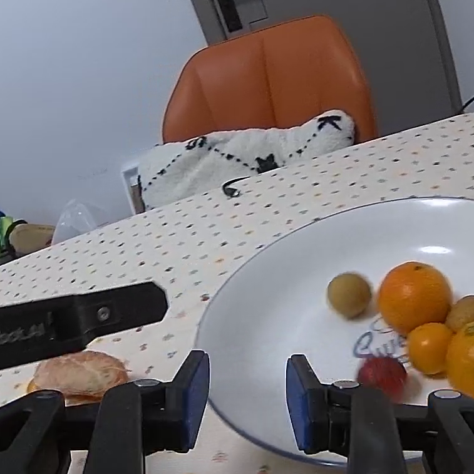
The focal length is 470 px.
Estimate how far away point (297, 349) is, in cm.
27.0
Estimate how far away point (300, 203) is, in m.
0.458
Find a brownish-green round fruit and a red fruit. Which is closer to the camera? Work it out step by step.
Brownish-green round fruit: at (349, 293), depth: about 26.9 cm
Red fruit: at (380, 372), depth: about 20.5 cm
Depths: 20.5 < 26.9
Answer: red fruit
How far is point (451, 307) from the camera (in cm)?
22.6
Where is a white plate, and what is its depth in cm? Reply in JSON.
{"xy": [272, 313], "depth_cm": 29.0}
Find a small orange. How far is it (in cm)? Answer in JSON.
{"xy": [414, 293], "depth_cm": 22.6}
